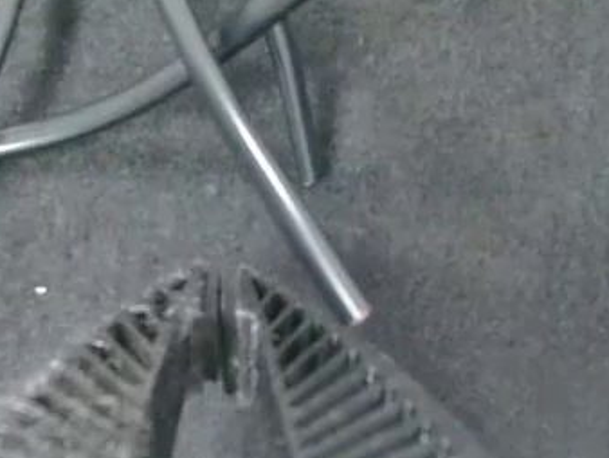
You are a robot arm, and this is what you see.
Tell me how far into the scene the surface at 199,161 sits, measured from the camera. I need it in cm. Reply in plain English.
The estimated depth of the surface at 199,161 from the camera is 13.4 centimetres.
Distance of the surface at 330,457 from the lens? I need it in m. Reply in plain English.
The surface at 330,457 sits 0.093 metres from the camera.
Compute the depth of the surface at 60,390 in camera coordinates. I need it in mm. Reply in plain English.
The distance from the camera to the surface at 60,390 is 97 millimetres.
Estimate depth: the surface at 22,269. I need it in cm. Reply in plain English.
Along the camera's viewing axis, the surface at 22,269 is 13.6 centimetres out.
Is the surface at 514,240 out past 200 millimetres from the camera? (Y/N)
N
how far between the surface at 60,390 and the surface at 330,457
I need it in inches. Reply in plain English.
A string stretched from the surface at 60,390 to the surface at 330,457 would measure 1.3 inches.
